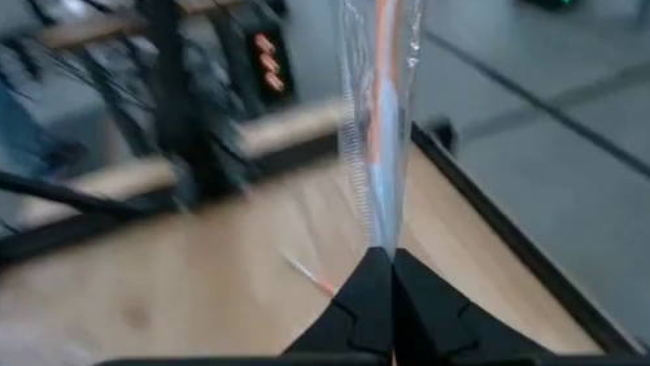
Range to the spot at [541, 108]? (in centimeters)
223.0
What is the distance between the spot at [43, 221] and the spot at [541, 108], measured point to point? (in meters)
2.278
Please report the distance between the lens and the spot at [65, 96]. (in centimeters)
319.7
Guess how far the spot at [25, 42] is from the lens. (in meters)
1.716
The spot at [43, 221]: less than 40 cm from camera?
no
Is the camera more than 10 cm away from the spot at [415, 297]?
no
